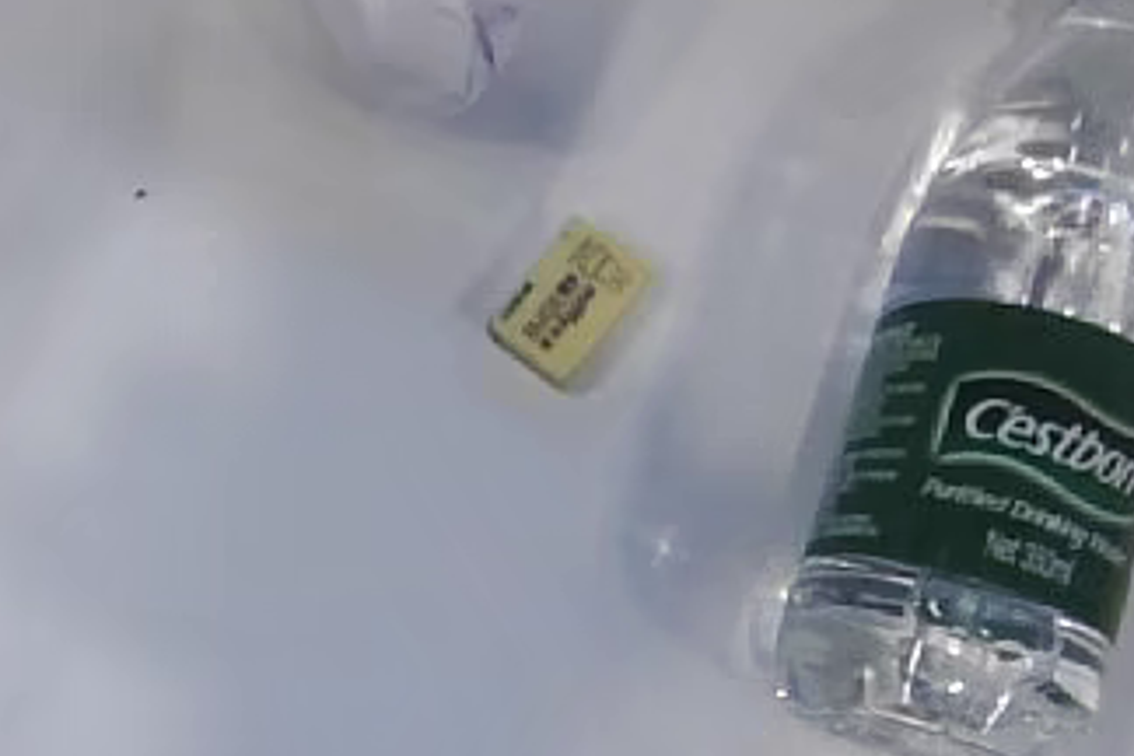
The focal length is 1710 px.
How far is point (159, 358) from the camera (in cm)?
39.0
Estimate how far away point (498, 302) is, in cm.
38.8
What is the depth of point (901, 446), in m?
0.32
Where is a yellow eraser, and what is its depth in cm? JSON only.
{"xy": [586, 288], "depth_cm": 37.5}
